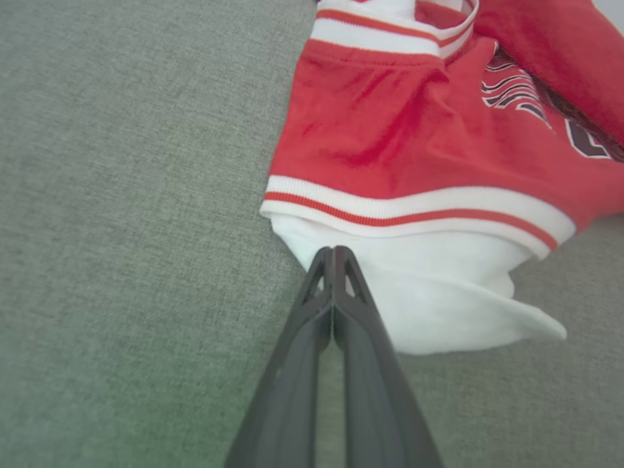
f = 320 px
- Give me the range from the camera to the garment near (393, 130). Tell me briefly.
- It's roughly 13.7 centimetres from the lens.
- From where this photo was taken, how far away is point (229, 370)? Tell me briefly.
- Looks like 10.0 centimetres.
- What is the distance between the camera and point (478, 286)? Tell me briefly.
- Somewhere near 10.6 centimetres.
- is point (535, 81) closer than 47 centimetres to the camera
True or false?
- True.
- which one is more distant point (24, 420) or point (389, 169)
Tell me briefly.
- Point (389, 169) is deeper.
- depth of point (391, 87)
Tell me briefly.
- That's 13.7 centimetres.
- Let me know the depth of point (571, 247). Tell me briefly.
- Approximately 15.6 centimetres.
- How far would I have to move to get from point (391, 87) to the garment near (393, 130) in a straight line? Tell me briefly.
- Around 1.9 centimetres, point to point.
